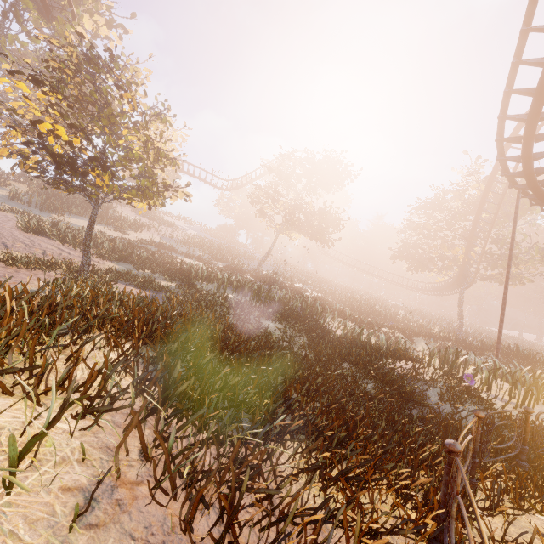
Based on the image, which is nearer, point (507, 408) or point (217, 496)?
point (217, 496)

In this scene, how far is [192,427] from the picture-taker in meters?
2.35

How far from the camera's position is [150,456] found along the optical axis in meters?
1.84

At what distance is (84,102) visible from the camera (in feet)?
33.2

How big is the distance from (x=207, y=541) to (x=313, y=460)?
1847 mm

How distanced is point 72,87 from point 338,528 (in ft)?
40.3

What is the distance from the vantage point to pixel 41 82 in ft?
22.0

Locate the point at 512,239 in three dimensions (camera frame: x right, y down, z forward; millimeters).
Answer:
(11649, -1582, 13148)

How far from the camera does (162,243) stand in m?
29.4

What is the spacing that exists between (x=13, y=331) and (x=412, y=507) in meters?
4.55

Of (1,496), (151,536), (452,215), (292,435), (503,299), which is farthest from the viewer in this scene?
(452,215)

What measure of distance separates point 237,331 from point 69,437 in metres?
4.45

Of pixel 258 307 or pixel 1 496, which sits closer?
pixel 1 496

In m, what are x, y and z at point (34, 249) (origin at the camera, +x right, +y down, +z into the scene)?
(-9.98, -0.95, 11.42)

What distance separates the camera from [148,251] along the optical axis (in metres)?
22.6

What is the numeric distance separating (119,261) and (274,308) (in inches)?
336

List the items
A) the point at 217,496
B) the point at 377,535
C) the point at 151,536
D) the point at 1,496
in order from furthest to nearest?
the point at 377,535, the point at 217,496, the point at 151,536, the point at 1,496

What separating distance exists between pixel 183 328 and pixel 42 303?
5.84 ft

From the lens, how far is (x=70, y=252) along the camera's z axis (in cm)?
1280

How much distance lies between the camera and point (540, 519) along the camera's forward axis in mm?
4230

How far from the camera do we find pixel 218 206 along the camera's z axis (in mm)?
72438

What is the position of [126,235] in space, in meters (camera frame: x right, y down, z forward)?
(-14.55, -3.69, 27.14)

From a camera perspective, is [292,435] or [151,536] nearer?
[151,536]
